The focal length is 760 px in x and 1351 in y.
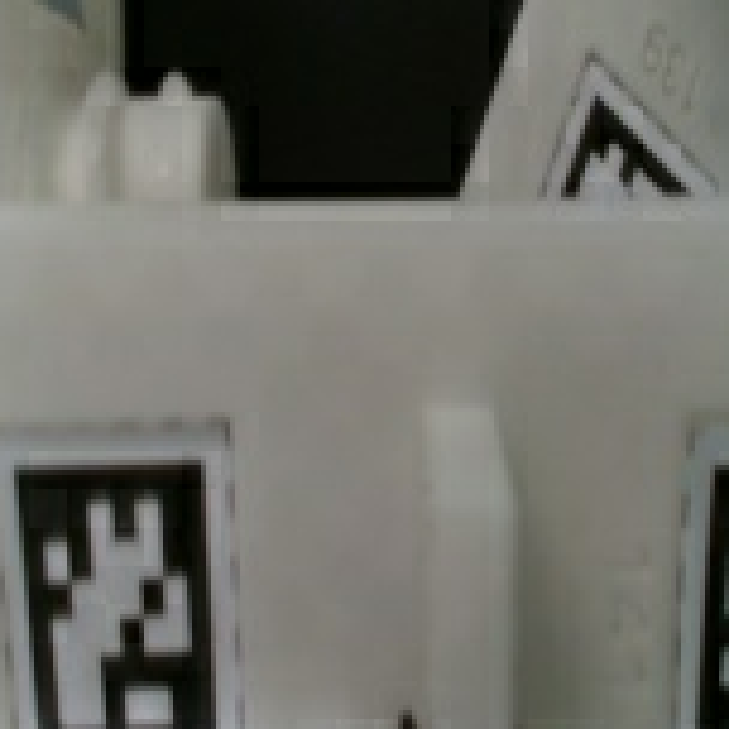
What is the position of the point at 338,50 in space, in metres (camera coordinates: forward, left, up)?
(0.144, 0.005, 0.033)

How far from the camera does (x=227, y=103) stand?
0.480ft

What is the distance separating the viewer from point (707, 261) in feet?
0.23

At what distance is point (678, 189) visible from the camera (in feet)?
0.42

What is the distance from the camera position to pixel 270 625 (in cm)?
7.8

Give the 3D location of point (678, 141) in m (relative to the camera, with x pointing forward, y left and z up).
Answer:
(0.127, -0.054, 0.021)

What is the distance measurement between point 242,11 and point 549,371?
0.09 m

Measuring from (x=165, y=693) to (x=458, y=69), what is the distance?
0.09 meters

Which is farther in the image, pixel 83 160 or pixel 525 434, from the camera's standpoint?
pixel 83 160

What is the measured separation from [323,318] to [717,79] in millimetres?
86

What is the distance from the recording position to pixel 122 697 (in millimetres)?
80

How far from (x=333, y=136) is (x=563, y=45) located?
44mm

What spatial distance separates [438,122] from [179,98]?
0.05 metres

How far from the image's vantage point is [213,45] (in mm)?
146

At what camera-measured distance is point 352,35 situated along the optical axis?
0.471ft

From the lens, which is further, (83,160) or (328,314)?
(83,160)

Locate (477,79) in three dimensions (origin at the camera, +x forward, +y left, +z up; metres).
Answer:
(0.142, -0.021, 0.030)

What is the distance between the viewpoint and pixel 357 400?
7.5 centimetres

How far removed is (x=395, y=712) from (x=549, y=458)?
2.2 cm

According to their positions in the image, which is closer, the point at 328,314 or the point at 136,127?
the point at 328,314

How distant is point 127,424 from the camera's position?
0.08 meters
